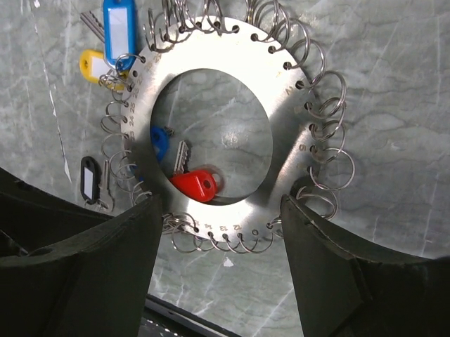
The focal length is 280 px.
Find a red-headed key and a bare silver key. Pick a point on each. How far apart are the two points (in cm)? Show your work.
Red-headed key: at (197, 184), depth ≈ 18.4 cm
Bare silver key: at (183, 149), depth ≈ 18.9 cm
Gap in the image plane ≈ 2.6 cm
Depth gap = 18.9 - 18.4 = 0.5 cm
Straight-line distance = sqrt(gap in the image plane^2 + depth gap^2) = sqrt(2.6^2 + 0.5^2) = 2.6 cm
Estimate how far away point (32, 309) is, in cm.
5.7
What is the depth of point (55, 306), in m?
0.061
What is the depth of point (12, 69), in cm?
25.0
